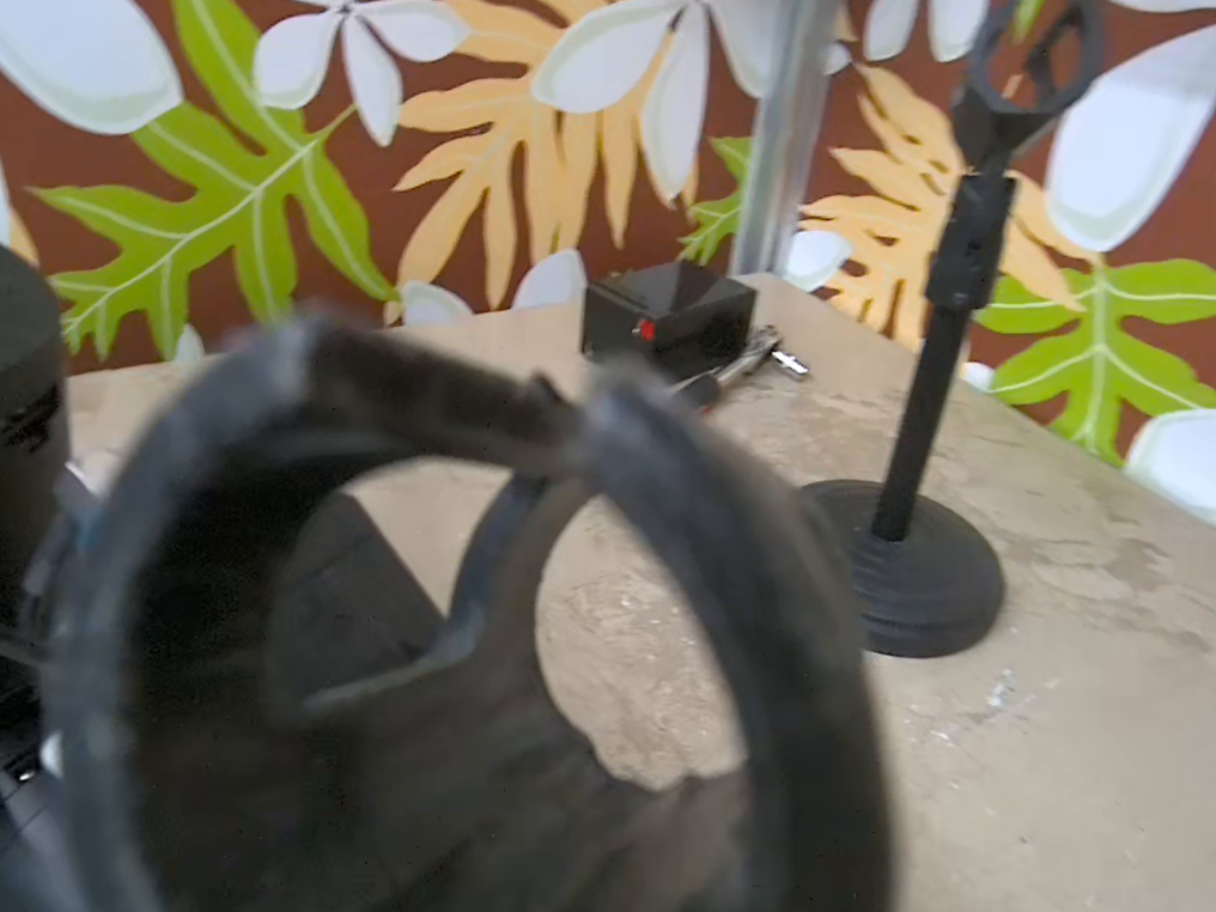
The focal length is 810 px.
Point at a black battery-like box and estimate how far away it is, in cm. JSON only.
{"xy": [673, 315], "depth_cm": 51.1}
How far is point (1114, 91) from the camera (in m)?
0.482
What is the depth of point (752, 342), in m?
0.554
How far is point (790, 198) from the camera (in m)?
0.716
